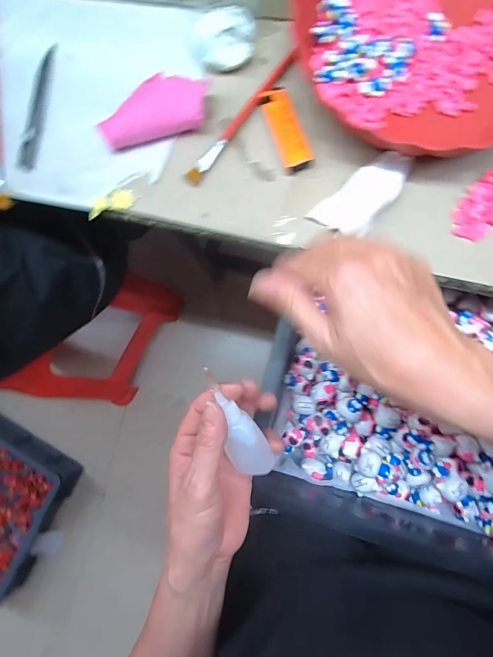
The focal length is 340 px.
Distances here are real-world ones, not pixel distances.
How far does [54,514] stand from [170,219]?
1.10 meters

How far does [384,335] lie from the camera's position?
172 mm

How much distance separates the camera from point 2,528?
3.293 feet

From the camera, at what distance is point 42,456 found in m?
1.04

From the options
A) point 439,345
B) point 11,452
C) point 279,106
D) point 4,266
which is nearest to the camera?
point 439,345

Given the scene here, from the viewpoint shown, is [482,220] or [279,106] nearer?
[482,220]

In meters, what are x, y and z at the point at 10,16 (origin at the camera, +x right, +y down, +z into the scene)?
(-0.256, -0.338, 0.373)

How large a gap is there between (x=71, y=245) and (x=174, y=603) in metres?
0.47

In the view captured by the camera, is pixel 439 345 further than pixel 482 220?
No

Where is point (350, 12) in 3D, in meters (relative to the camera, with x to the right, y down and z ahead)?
(0.092, -0.278, 0.302)

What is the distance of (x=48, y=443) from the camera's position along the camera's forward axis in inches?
40.97

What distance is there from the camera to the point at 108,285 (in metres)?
0.62

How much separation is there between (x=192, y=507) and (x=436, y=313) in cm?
18.6

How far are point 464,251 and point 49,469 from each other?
1.19 metres

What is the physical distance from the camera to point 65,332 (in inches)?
24.55

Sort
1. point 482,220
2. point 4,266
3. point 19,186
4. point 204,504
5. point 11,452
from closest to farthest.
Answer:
point 204,504, point 482,220, point 19,186, point 4,266, point 11,452

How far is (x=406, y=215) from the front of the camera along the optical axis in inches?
11.76

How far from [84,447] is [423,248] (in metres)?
1.09

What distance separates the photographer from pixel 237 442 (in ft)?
0.83

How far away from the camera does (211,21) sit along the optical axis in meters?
0.34

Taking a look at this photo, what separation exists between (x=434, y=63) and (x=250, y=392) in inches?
12.90

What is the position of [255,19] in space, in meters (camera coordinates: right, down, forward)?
(0.009, -0.297, 0.330)

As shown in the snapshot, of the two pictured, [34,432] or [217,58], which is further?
[34,432]
